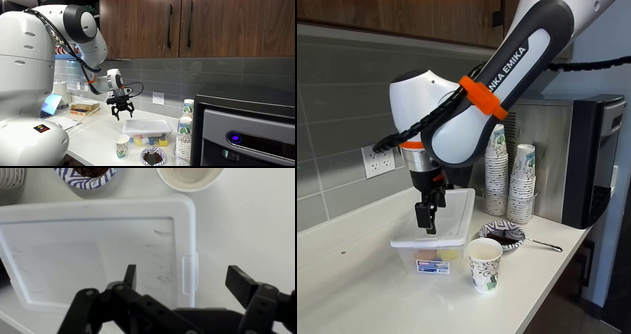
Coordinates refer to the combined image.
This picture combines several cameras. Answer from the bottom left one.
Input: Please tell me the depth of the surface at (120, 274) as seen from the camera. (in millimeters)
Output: approximately 259 mm
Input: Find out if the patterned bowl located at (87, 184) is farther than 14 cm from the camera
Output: yes
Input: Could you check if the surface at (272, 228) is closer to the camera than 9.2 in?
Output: no
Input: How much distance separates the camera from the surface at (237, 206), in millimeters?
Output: approximately 300 mm
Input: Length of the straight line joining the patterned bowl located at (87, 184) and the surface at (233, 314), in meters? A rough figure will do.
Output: approximately 0.31 m
